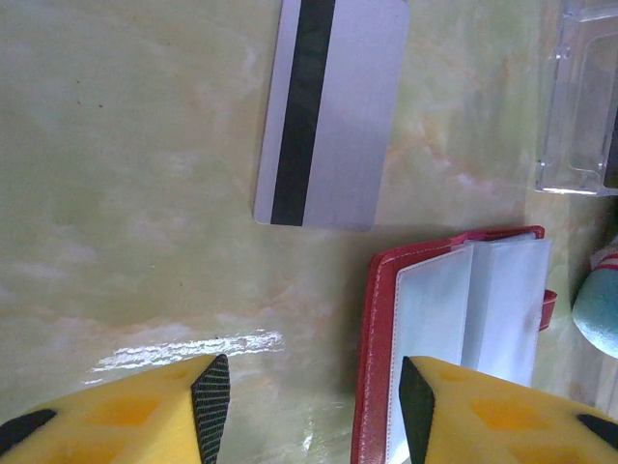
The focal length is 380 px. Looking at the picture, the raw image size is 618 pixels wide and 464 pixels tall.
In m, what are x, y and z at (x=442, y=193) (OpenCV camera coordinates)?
(0.062, -0.018, 0.177)

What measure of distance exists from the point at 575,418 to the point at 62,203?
0.11 m

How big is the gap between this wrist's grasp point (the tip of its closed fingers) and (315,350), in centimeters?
5.4

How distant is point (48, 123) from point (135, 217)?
0.03 metres

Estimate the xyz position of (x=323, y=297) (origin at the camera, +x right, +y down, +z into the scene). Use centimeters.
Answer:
(0.6, 2.5, 14.4)

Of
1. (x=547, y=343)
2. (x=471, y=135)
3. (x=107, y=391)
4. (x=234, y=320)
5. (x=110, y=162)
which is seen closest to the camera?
(x=107, y=391)

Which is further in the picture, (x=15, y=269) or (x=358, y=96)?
(x=358, y=96)

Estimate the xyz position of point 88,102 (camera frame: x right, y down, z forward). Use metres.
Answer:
(-0.051, -0.030, 0.087)

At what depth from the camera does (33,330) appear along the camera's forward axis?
0.09 metres

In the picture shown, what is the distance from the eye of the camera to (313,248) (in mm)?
136

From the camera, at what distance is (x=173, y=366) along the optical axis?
0.08 metres

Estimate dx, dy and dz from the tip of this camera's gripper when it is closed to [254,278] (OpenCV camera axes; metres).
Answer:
(-0.019, -0.014, 0.029)

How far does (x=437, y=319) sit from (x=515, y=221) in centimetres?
10.0

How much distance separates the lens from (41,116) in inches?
3.25

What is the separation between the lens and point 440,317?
0.17 m

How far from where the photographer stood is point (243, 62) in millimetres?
108

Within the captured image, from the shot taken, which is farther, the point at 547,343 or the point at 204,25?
the point at 547,343

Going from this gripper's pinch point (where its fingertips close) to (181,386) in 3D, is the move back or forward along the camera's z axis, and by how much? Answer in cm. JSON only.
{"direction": "back", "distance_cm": 2.3}

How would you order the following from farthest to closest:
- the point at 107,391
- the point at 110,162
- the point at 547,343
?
the point at 547,343 > the point at 110,162 > the point at 107,391

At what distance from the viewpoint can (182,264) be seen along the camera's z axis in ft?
0.36

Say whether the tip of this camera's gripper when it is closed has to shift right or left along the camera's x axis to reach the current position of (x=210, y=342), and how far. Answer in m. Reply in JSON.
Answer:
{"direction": "left", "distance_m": 0.032}

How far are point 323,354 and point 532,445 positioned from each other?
0.10 metres

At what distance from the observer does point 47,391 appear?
9.4cm

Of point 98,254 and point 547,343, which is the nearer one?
point 98,254

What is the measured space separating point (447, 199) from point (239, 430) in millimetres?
133

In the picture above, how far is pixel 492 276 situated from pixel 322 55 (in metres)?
0.14

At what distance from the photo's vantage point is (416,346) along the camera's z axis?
0.16m
